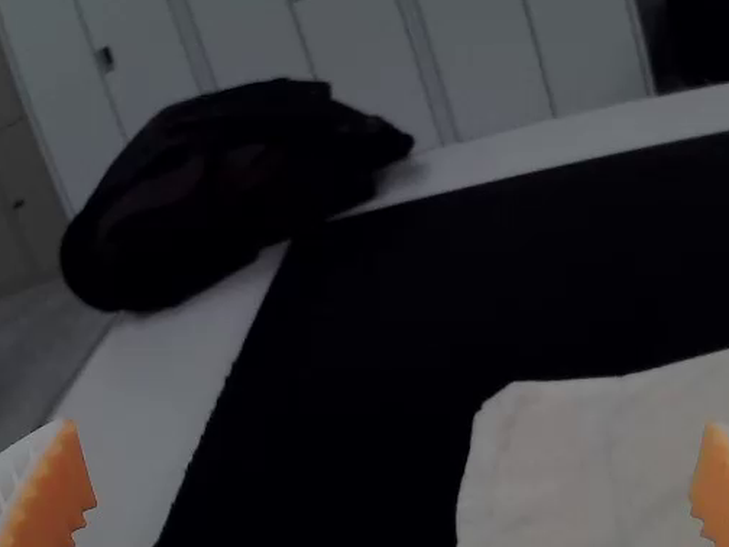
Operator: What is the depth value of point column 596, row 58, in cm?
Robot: 337.3 cm
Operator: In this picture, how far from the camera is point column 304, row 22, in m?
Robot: 3.474 m
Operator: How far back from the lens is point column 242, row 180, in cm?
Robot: 87.1 cm
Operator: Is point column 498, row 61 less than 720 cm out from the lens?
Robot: yep
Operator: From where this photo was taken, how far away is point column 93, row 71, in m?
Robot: 3.667 m
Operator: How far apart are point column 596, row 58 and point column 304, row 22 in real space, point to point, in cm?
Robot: 133.8 cm
